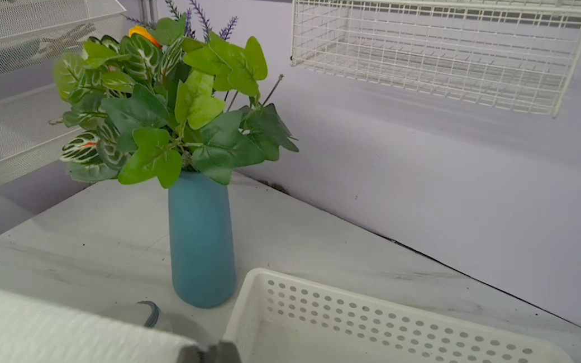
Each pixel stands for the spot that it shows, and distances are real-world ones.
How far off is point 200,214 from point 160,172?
16.7 cm

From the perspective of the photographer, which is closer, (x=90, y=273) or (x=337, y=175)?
(x=90, y=273)

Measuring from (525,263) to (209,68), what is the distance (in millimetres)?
516

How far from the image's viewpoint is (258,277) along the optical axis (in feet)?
1.69

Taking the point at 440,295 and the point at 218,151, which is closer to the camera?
the point at 218,151

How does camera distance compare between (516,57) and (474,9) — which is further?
(516,57)

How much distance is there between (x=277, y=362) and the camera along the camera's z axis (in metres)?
0.51

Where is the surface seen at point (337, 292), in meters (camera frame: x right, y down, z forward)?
(0.051, 0.127, 0.503)

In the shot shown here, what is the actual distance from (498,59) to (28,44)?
2.122 ft

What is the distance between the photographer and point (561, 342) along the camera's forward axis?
58.7 centimetres

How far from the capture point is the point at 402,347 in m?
0.52

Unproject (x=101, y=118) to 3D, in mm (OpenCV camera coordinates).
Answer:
(-196, -61, 356)

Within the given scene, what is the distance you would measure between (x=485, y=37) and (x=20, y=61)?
25.54 inches

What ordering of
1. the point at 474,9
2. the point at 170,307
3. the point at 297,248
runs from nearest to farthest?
the point at 474,9, the point at 170,307, the point at 297,248

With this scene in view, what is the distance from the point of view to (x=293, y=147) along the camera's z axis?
42.7 cm

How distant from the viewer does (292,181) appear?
2.565 ft

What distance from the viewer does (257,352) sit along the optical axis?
511 mm

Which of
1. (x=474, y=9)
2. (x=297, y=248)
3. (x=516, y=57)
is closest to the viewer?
(x=474, y=9)

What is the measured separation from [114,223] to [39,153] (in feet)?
0.64

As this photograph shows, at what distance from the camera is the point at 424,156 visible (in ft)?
2.03

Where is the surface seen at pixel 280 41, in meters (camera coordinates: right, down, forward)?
(-0.022, -0.232, 0.662)

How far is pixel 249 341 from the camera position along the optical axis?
0.50 meters

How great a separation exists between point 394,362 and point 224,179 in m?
0.34
